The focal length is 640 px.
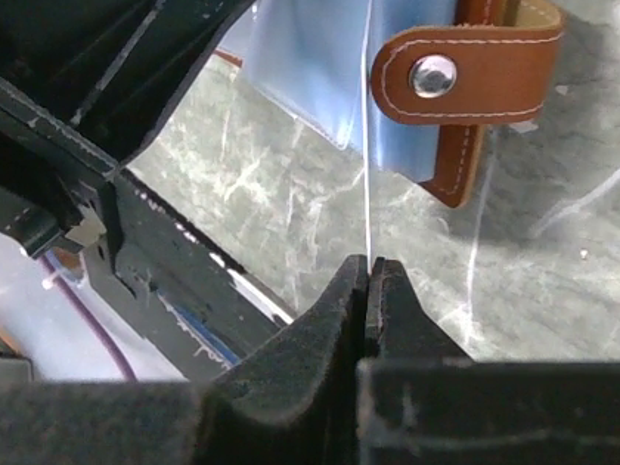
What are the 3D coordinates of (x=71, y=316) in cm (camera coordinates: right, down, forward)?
(-18.7, 6.6, 54.7)

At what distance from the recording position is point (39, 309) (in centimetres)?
61.7

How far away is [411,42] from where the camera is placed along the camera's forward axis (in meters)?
0.13

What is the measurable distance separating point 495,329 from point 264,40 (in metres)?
0.12

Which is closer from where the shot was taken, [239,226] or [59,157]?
[59,157]

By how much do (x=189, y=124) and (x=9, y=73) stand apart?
13.1cm

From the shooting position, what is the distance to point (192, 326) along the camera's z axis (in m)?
0.36

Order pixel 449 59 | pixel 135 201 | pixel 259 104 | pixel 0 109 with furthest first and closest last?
pixel 135 201 → pixel 259 104 → pixel 0 109 → pixel 449 59

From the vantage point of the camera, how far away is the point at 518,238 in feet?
0.57

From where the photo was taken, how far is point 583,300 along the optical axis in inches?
6.58

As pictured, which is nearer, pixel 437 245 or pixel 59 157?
pixel 59 157

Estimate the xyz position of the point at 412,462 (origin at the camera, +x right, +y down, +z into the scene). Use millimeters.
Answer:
(5, 11, 31)

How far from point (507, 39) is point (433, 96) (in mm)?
19

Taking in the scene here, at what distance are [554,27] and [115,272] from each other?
34.4 cm

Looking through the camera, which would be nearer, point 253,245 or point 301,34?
point 301,34

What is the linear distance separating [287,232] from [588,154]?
140mm

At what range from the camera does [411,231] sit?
0.679 feet

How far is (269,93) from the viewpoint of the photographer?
0.21 meters

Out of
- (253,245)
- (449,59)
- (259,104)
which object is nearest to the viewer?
(449,59)

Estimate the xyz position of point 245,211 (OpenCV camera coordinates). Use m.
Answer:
(-0.026, -0.009, 0.281)

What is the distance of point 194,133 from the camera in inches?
11.25

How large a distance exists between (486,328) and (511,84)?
9.5cm

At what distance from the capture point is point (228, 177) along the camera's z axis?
0.28 meters
